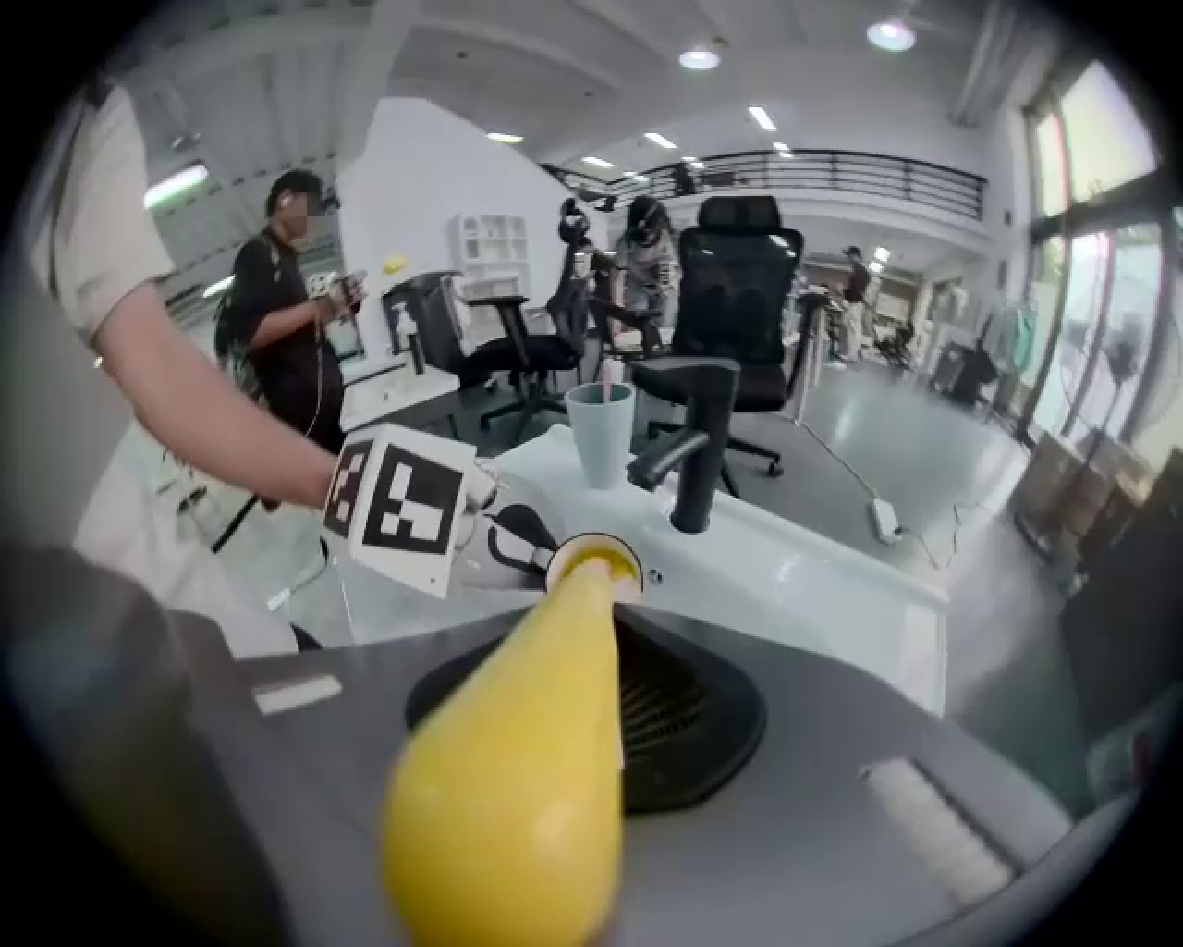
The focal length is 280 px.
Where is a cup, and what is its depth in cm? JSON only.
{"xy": [601, 409], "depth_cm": 28.5}
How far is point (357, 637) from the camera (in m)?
0.189
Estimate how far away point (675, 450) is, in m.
0.201
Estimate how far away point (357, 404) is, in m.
0.816
